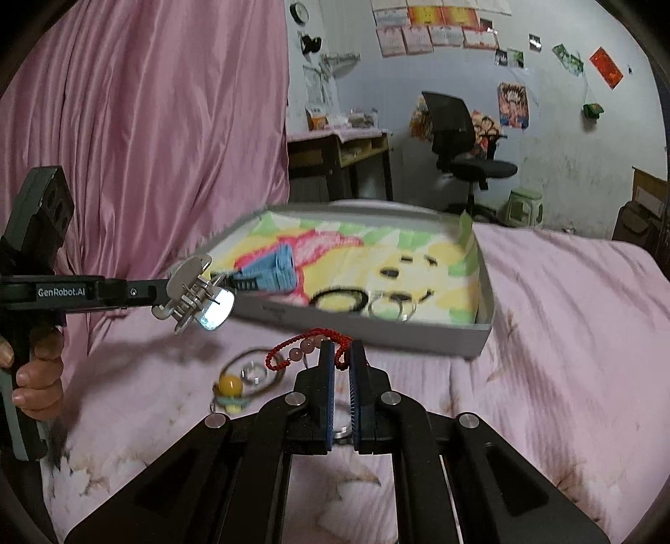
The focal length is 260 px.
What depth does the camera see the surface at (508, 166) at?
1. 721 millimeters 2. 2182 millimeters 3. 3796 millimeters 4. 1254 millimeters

4

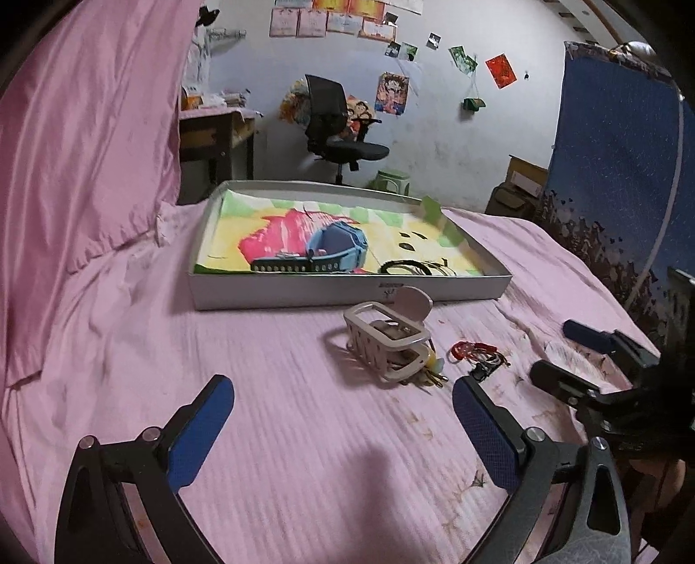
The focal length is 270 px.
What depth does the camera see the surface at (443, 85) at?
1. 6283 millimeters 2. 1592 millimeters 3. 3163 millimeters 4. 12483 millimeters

2

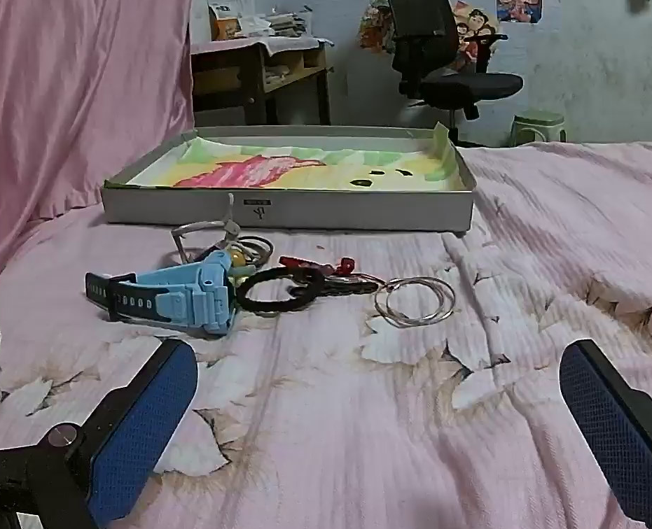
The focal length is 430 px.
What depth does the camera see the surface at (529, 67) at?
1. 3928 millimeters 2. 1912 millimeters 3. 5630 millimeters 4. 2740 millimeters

2

